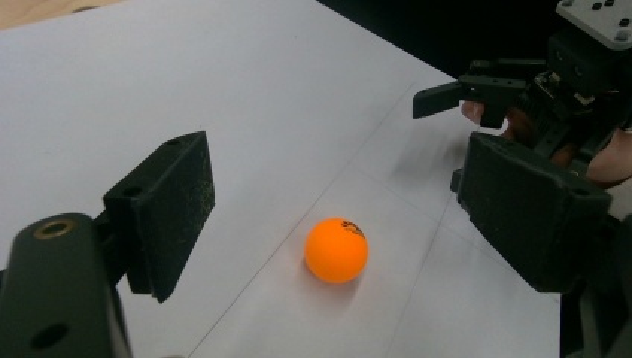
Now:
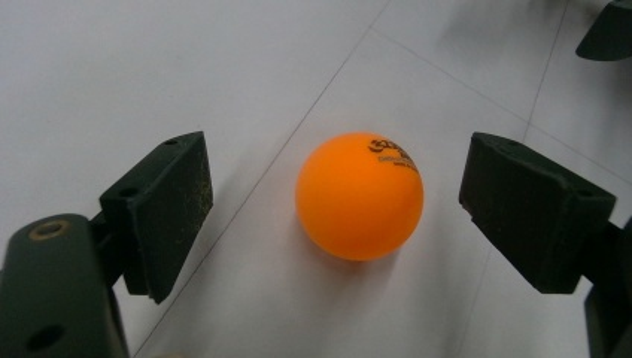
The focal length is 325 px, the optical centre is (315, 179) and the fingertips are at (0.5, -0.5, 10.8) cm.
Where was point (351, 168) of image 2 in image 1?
[333, 233]
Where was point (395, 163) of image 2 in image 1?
[353, 232]
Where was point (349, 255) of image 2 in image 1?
[330, 279]
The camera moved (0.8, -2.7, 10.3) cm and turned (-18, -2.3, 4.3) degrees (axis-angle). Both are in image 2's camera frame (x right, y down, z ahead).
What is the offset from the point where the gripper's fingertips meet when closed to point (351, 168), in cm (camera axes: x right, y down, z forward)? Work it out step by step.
Same point in image 1: (333, 233)
Lens distortion: small
With the camera's turn undone = (333, 233) rotated by (18, 2.3, -4.3) degrees = (346, 128)
Shift in y = 128 - 168 = -40 px
Pixels from centre = 128 - 179 = -51 px
Depth = (focal length * move down - pixels from centre * move ahead) / shift = (325 * (-2.7) - (-51) * 10.3) / (-40) = (-877.5 - (-525.3)) / (-40) = -352.2 / (-40) = 8.8 cm
Right of the camera = (x - centre x) * depth / focal length = (351 - 315) * 8.8 / 325 = 1.0 cm
Down from the camera = (y - centre y) * depth / focal length = (168 - 179) * 8.8 / 325 = -0.3 cm
From the fingertips = (right, down, depth) - fingertips = (1.0, -0.3, 8.8) - (0.5, -0.5, 10.8) = (0.5, 0.2, -2.0) cm
Between the fingers? yes
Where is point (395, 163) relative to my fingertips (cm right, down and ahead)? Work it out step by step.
Same point in image 1: (353, 232)
Lens distortion: small
With the camera's turn undone = (353, 232) rotated by (18, 2.3, -4.3) degrees = (366, 126)
Shift in y = 126 - 163 = -37 px
Pixels from centre = 126 - 179 = -53 px
Depth = (focal length * move down - pixels from centre * move ahead) / shift = (325 * (-2.7) - (-53) * 10.3) / (-37) = (-877.5 - (-545.9)) / (-37) = -331.6 / (-37) = 9.0 cm
Right of the camera = (x - centre x) * depth / focal length = (395 - 315) * 9.0 / 325 = 2.2 cm
Down from the camera = (y - centre y) * depth / focal length = (163 - 179) * 9.0 / 325 = -0.4 cm
From the fingertips = (right, down, depth) - fingertips = (2.2, -0.4, 9.0) - (0.5, -0.5, 10.8) = (1.7, 0.1, -1.8) cm
Between the fingers? yes
